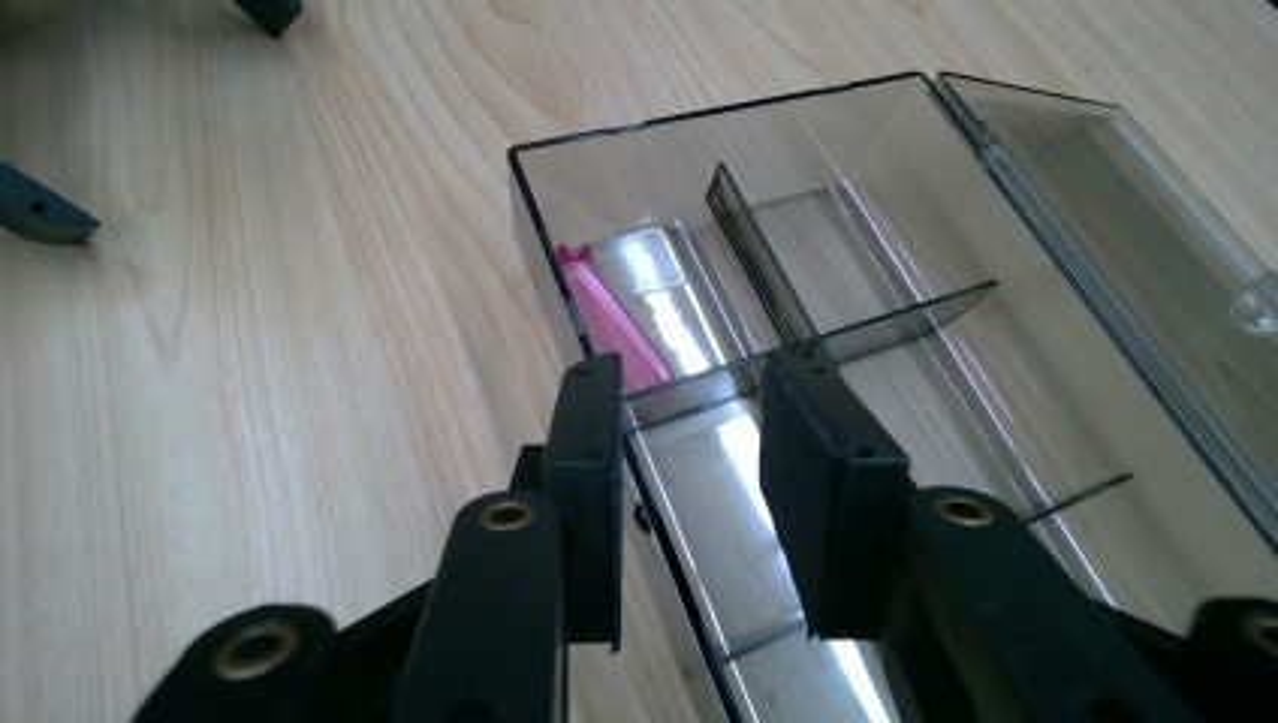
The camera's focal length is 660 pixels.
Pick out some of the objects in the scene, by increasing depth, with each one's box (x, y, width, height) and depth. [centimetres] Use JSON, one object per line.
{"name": "pink plastic object", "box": [555, 244, 120, 148], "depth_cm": 18.1}
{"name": "clear plastic organizer box", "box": [509, 75, 769, 645], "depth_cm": 18.8}

